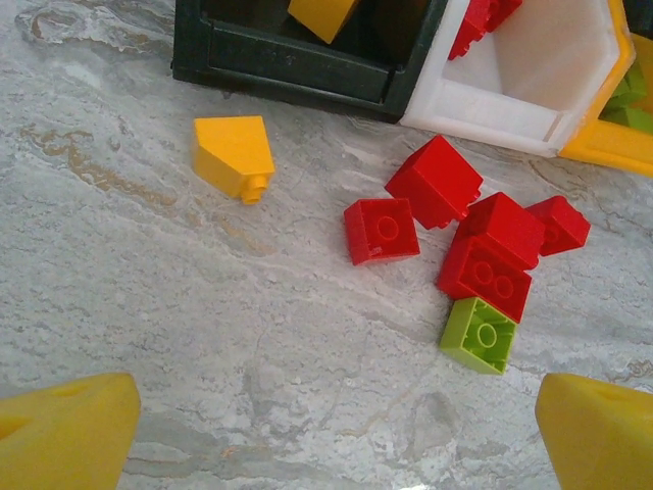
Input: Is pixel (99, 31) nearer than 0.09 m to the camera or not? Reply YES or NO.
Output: NO
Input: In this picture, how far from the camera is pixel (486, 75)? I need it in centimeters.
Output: Roughly 30.0 cm from the viewpoint.
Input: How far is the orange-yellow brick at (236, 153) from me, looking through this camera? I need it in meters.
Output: 0.179 m or so.
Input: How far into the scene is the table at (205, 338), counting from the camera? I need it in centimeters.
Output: Somewhere near 18.5 cm.
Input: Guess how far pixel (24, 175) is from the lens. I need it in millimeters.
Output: Estimated at 173 mm.
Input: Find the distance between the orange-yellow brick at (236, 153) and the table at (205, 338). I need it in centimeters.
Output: ~8.6 cm
